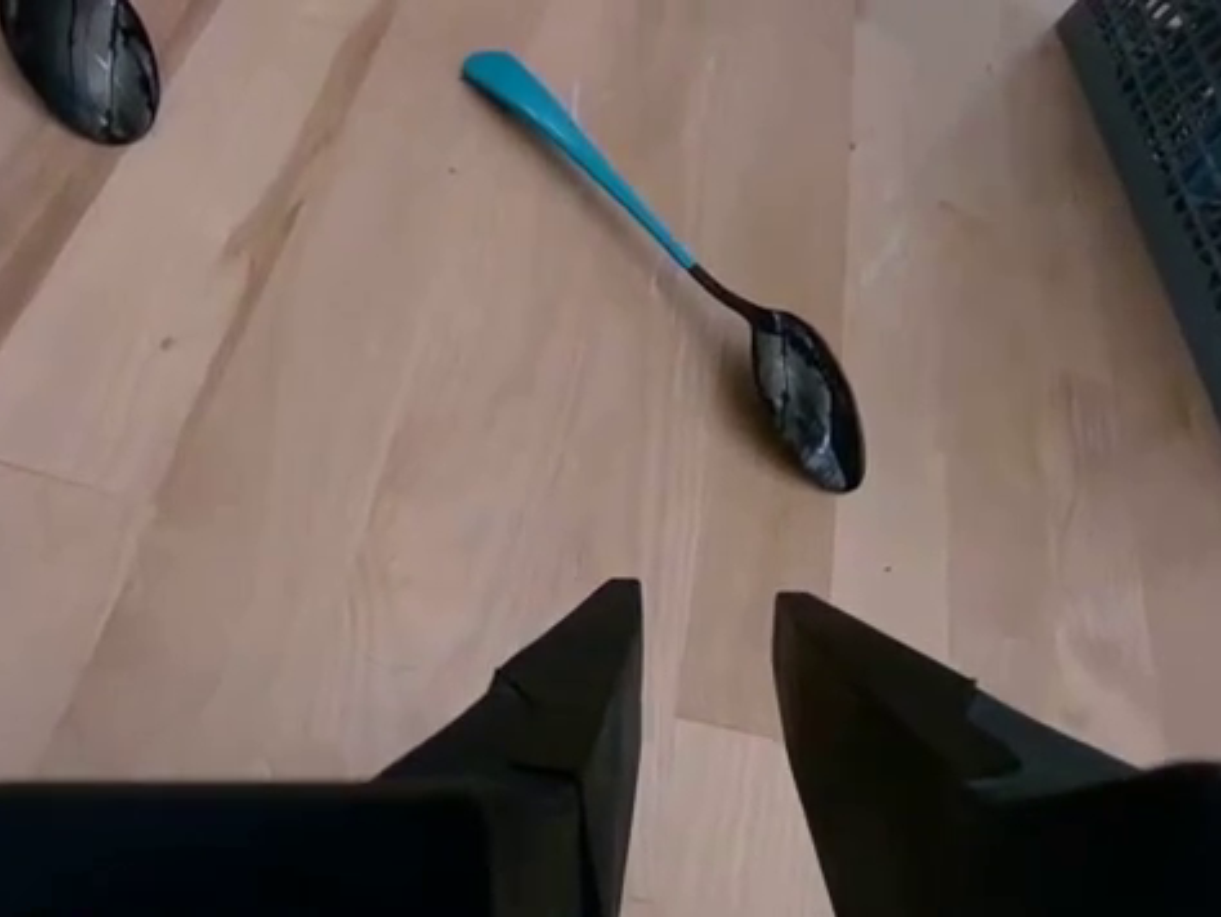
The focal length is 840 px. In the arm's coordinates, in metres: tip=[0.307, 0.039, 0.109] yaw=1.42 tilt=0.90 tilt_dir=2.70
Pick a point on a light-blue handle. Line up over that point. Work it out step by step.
Light-blue handle: at (493, 68)
Going straight down, the gripper lands at: (515, 749)
Offset right in the image ≈ -0.028 m
Offset up in the image ≈ 0.220 m
Image right, in the arm's axes = (cos(yaw), sin(yaw)) = (cos(1.42), sin(1.42)) = (0.150, 0.989)
Image up, in the arm's axes = (-sin(yaw), cos(yaw)) = (-0.989, 0.150)
Move = offset right × image right + offset up × image up = -0.028 × (0.150, 0.989) + 0.220 × (-0.989, 0.150) = (-0.222, 0.005) m
New position = tip + move = (0.307, 0.039) + (-0.222, 0.005) = (0.085, 0.044) m
Distance to move = √((-0.222)² + 0.005²) = 0.222 m
Lined up before moving (within 0.02 m)? 0.222 ≥ 0.02, so no
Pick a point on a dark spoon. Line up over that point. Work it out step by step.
Dark spoon: at (81, 50)
Going straight down, the gripper lands at: (515, 749)
Offset right in the image ≈ -0.138 m
Offset up in the image ≈ 0.168 m
Image right, in the arm's axes = (cos(yaw), sin(yaw)) = (cos(1.42), sin(1.42)) = (0.150, 0.989)
Image up, in the arm's axes = (-sin(yaw), cos(yaw)) = (-0.989, 0.150)
Move = offset right × image right + offset up × image up = -0.138 × (0.150, 0.989) + 0.168 × (-0.989, 0.150) = (-0.187, -0.111) m
New position = tip + move = (0.307, 0.039) + (-0.187, -0.111) = (0.120, -0.072) m
Distance to move = √((-0.187)² + (-0.111)²) = 0.217 m
Lined up before moving (within 0.02 m)? 0.217 ≥ 0.02, so no
